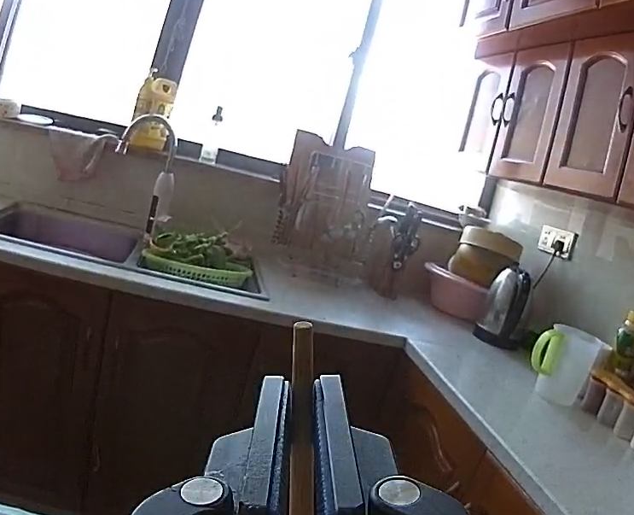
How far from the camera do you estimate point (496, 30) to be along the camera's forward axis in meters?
1.442

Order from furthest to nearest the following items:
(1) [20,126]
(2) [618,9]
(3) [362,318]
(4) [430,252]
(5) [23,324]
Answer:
1. (4) [430,252]
2. (1) [20,126]
3. (3) [362,318]
4. (5) [23,324]
5. (2) [618,9]

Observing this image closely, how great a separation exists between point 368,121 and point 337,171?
1.504ft

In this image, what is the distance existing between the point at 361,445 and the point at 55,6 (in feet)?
6.641

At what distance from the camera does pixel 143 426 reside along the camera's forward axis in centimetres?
121.3

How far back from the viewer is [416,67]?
1908mm

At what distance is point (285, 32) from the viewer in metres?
1.790

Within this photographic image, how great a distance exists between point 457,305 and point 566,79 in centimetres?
74.9

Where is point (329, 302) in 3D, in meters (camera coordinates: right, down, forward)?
(0.034, 0.120, 1.406)

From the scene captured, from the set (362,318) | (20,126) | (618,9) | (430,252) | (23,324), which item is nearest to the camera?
(618,9)

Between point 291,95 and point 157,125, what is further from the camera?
point 291,95

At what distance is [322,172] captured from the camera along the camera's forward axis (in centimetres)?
154.5

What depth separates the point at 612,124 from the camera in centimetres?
106.8

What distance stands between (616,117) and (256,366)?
1033mm

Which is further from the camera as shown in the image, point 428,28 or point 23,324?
point 428,28

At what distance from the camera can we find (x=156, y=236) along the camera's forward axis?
4.562ft

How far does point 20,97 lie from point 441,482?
181.9 cm

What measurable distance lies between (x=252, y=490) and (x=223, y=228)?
1.613m

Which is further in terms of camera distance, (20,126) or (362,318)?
(20,126)

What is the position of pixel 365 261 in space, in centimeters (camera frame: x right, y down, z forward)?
(15.2, 1.3, 164.9)

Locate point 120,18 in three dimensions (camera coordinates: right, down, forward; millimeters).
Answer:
(-698, -861, 1664)

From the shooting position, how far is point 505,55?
1.580 metres

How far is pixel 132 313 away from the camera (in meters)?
1.143
